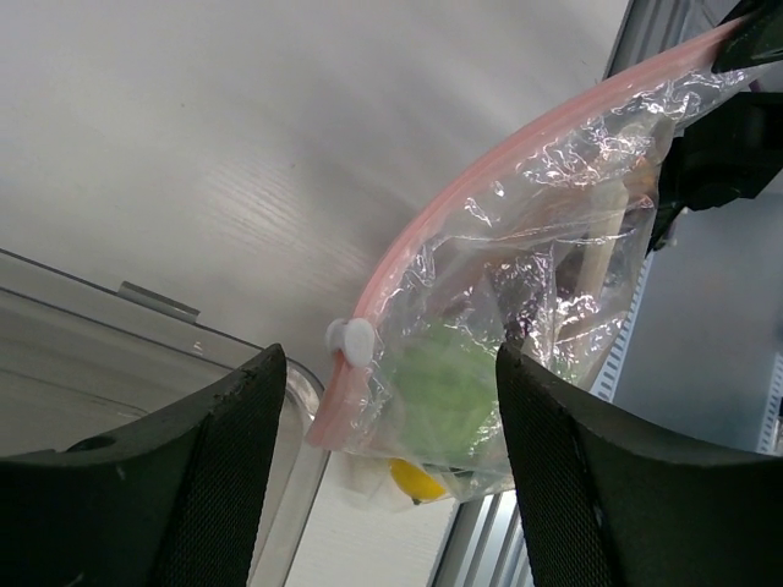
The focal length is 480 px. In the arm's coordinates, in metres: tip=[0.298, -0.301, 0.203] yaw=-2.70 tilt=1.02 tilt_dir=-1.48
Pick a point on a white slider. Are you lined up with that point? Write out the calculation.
White slider: at (349, 340)
Spot straight below the gripper: (367, 351)
Error right in the picture ~ -0.007 m
Error up in the picture ~ 0.003 m
Picture right, in the arm's axes = (cos(yaw), sin(yaw)) = (cos(-2.70), sin(-2.70)) = (-0.904, -0.427)
Picture up, in the arm's axes = (-sin(yaw), cos(yaw)) = (0.427, -0.904)
Move = error right * picture right + error up * picture up = -0.007 * (-0.904, -0.427) + 0.003 * (0.427, -0.904) = (0.008, 0.000) m
New position = tip + move = (0.298, -0.301) + (0.008, 0.000) = (0.306, -0.301) m
Distance to move = sqrt(0.008**2 + 0.000**2) = 0.008 m
Lined up (within 0.02 m)? 0.008 < 0.02, so yes
